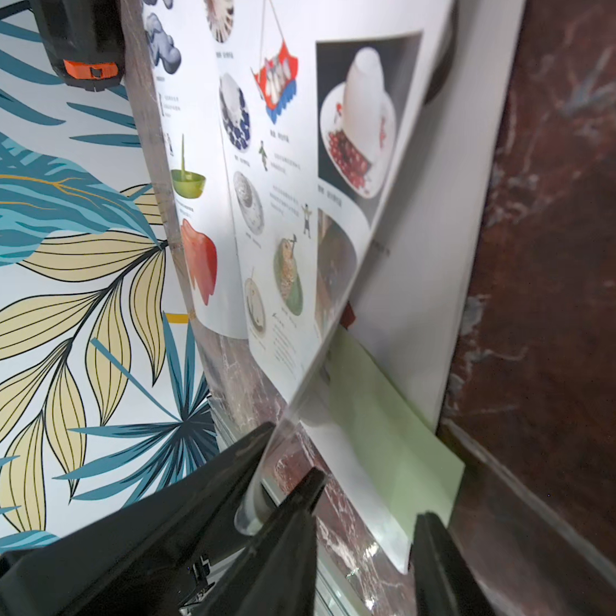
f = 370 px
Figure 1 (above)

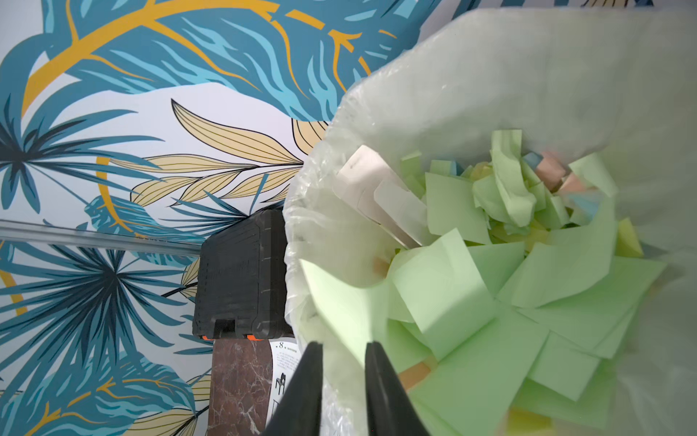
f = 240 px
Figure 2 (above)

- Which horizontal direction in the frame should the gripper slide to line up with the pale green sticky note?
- Right
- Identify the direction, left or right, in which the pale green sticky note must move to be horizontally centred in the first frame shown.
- Left
